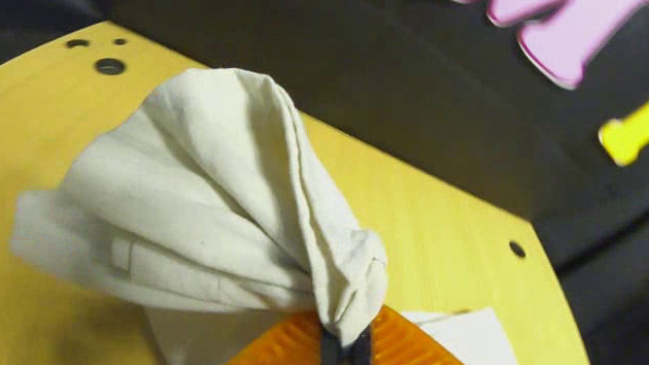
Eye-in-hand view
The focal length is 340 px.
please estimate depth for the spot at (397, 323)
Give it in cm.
Around 11.3cm

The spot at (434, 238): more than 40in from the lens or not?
No

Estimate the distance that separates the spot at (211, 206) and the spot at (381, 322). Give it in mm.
Around 81mm

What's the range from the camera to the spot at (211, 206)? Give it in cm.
Around 12.0cm

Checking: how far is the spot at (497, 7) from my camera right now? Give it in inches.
Around 11.7in

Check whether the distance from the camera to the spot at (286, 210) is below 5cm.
No

